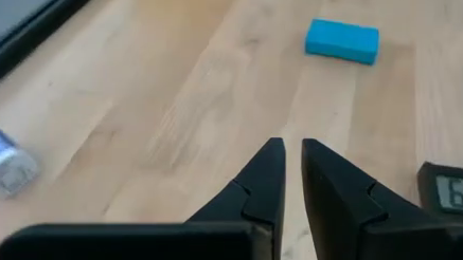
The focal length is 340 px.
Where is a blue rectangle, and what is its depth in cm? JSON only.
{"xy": [343, 40], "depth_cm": 30.2}
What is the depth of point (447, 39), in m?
0.32
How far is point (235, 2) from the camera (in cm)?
37.4
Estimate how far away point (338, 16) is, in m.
0.35
